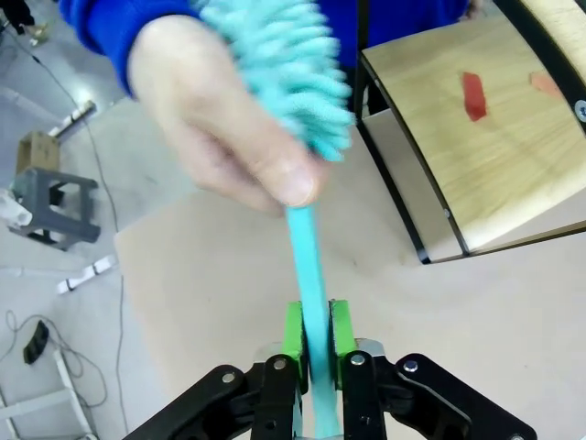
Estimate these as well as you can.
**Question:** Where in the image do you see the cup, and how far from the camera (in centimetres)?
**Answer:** This photo doesn't show any cup.

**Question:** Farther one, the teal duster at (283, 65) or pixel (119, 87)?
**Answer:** pixel (119, 87)

